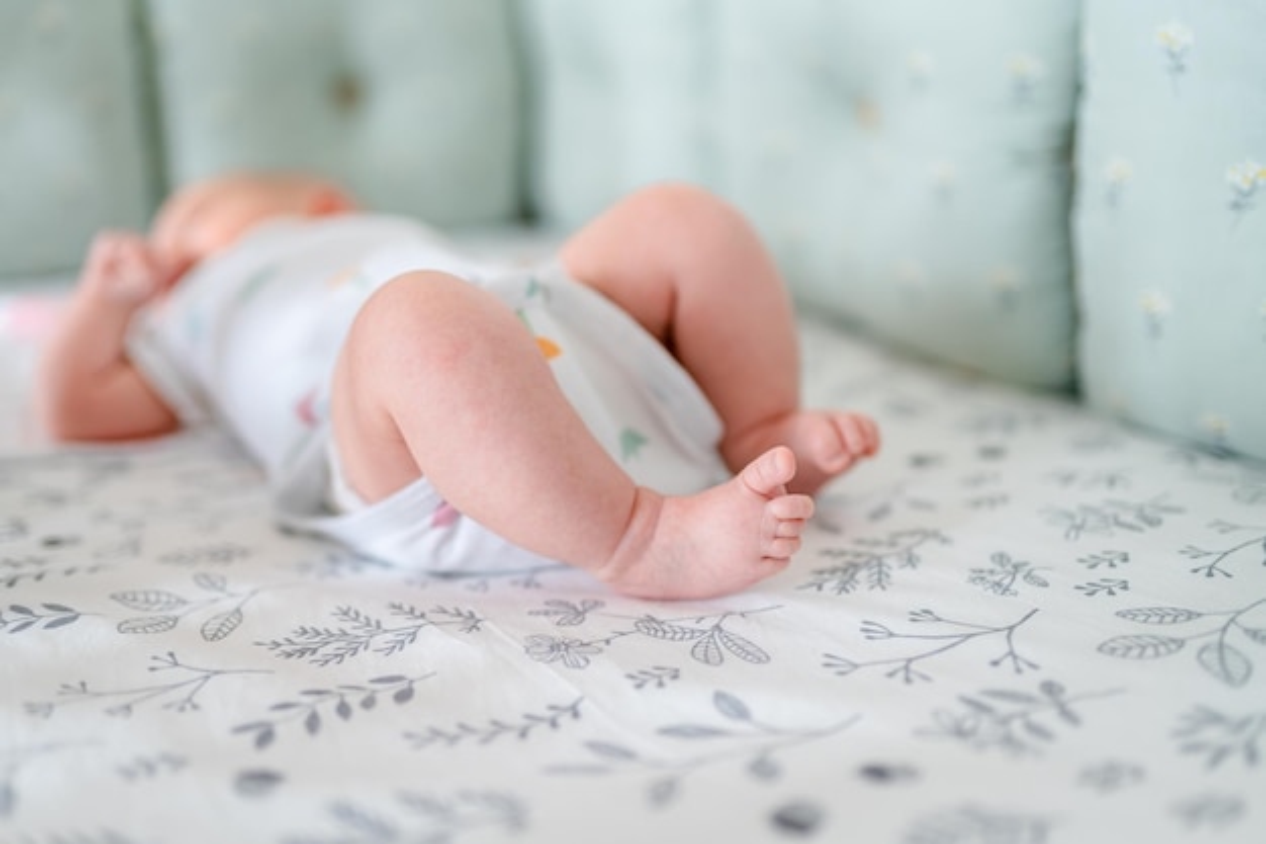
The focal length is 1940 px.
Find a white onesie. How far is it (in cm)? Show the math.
Pixel: (298, 336)
Endpoints: (132, 332), (718, 430)
Span in pixels = √((718 - 132)² + (430 - 332)²) = 594 px
True span ≈ 30.0 cm
Distance = focal length · true span / span in pixels = 1940 · 30.0 / 594 = 98.0 cm
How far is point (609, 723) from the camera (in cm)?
71.4
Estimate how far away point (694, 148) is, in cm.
136.3
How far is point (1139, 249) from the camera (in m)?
0.965
